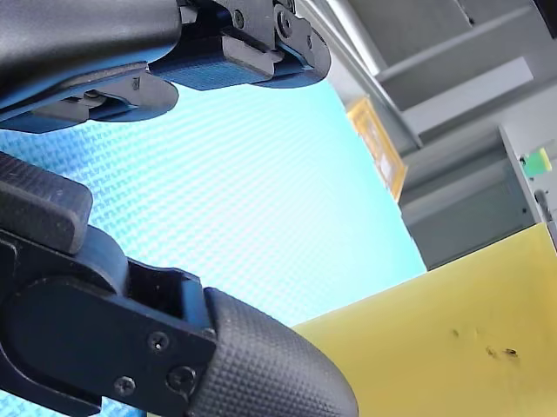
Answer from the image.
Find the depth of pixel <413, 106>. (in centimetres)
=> about 248.2 centimetres
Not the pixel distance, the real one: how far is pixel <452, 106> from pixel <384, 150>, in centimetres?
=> about 76.2 centimetres
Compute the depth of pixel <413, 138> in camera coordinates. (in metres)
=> about 2.283 metres
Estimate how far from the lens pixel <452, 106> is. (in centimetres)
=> about 233.7 centimetres
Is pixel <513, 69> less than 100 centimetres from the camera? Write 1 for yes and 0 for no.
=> 0
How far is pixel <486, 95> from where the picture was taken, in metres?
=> about 2.261 metres
